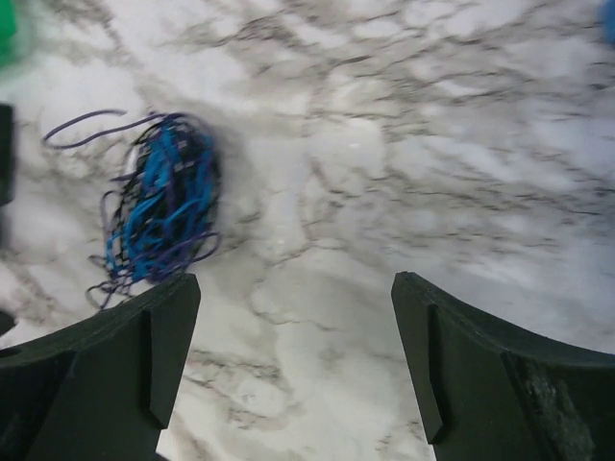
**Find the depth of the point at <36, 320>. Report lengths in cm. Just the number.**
31.7

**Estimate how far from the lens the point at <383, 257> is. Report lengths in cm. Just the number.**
19.9

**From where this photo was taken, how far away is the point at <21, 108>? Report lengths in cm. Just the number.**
28.4

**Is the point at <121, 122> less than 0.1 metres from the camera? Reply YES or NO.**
NO.

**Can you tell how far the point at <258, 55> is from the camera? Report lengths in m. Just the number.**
0.208

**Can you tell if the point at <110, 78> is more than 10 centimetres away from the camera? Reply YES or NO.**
YES.

